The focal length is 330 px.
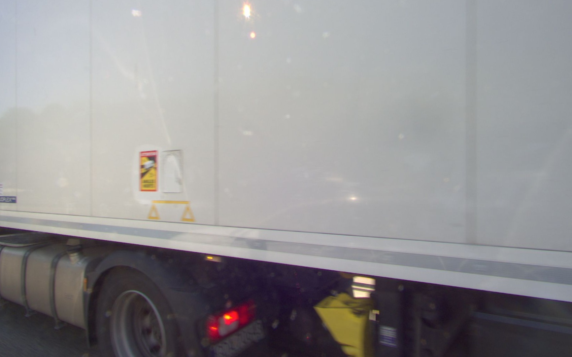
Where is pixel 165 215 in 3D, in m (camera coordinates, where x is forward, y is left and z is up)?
(1.97, 0.73, -0.22)

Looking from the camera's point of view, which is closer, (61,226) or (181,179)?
(181,179)

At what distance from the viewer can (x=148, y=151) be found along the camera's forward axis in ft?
6.76

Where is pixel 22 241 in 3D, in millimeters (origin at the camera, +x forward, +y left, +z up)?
(3280, 2687, -622)

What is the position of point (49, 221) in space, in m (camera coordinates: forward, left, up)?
(2.64, 1.94, -0.34)

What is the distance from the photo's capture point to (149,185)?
6.78 ft

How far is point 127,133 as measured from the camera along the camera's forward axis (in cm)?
216

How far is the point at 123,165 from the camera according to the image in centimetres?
219

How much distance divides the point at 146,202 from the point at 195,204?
400mm

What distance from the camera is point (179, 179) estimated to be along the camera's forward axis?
1.92 m

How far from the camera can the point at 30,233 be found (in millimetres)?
3090

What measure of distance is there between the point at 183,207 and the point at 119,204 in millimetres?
586

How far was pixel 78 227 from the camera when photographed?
91.1 inches

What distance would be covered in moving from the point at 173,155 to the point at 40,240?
246 cm

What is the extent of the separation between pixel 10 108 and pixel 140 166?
1.95 metres

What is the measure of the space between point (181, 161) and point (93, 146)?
895 mm

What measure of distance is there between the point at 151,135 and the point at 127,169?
31 cm

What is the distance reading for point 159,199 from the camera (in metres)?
2.00

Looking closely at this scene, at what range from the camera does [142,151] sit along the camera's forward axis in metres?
2.09
